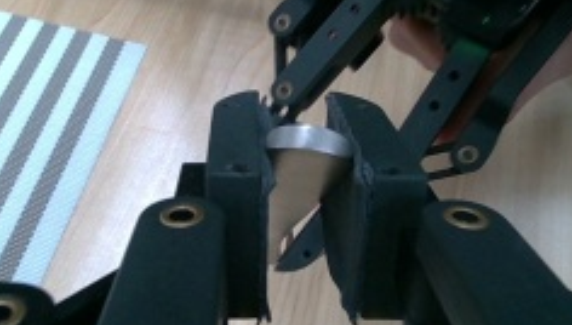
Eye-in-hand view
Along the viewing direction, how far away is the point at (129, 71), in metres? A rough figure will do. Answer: 0.32 metres.
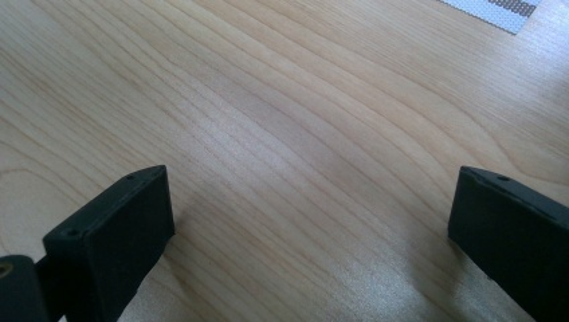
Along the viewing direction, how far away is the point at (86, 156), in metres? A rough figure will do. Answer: 0.11 metres.
